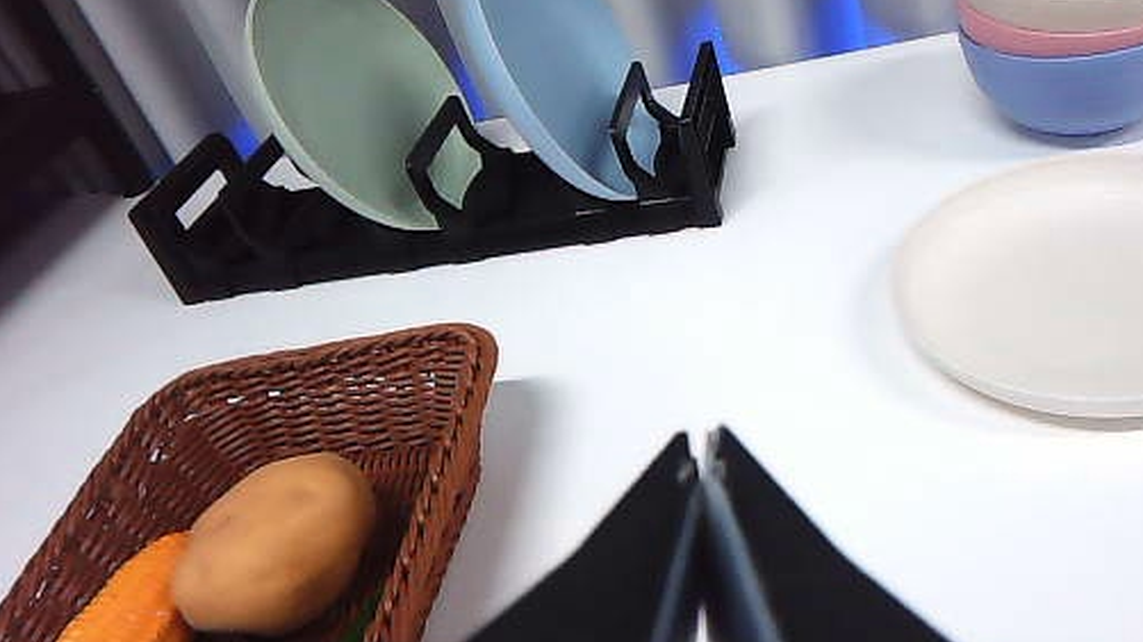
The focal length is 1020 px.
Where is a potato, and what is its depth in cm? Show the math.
Position in the image: (272, 554)
Endpoints: (229, 493), (325, 608)
Size in the image = √((325 - 229)² + (608 - 493)²) = 150 px
True size ≈ 6.2 cm
Distance from the camera = focal length · true size / size in the image = 1020 · 6.2 / 150 = 42.2 cm
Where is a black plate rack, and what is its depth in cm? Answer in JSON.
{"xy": [267, 235], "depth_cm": 72.3}
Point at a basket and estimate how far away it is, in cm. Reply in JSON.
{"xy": [395, 401], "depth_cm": 51.7}
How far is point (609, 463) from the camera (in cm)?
50.4
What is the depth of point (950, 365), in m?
0.476
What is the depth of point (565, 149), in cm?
61.7
